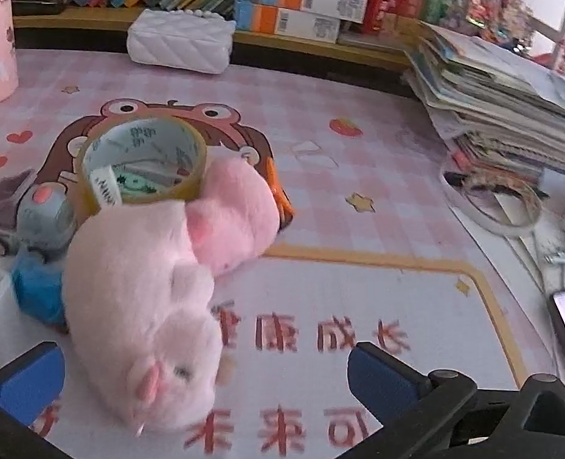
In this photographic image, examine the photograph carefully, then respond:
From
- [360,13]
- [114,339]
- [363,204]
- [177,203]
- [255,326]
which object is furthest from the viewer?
[360,13]

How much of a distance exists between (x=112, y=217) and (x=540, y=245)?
36.7 centimetres

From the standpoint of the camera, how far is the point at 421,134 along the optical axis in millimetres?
518

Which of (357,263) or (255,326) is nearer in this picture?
(255,326)

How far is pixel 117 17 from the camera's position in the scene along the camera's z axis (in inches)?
21.44

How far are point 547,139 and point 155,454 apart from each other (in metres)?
0.47

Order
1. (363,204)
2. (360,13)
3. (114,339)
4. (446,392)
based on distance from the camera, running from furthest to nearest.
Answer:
(360,13) → (363,204) → (114,339) → (446,392)

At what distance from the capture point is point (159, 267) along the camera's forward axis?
0.19 metres

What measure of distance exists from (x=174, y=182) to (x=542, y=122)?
38.5 cm

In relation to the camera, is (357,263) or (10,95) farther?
(10,95)

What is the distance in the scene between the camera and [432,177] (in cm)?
44.2

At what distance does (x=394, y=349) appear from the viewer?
0.875ft

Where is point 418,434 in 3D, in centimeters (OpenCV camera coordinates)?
(2.4, 3.4, 7.0)

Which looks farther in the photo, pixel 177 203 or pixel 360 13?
pixel 360 13

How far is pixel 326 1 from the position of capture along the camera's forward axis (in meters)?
0.55

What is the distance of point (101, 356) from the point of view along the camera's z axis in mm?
176

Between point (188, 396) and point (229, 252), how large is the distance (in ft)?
0.32

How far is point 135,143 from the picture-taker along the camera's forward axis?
31.5 centimetres

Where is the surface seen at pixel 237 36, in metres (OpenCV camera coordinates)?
(-0.052, -0.253, 0.559)

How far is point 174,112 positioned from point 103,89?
0.300 ft

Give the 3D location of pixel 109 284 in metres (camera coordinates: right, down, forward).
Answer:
(-0.071, 0.023, 0.178)

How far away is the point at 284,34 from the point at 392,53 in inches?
6.32

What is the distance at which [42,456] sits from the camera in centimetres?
5.5
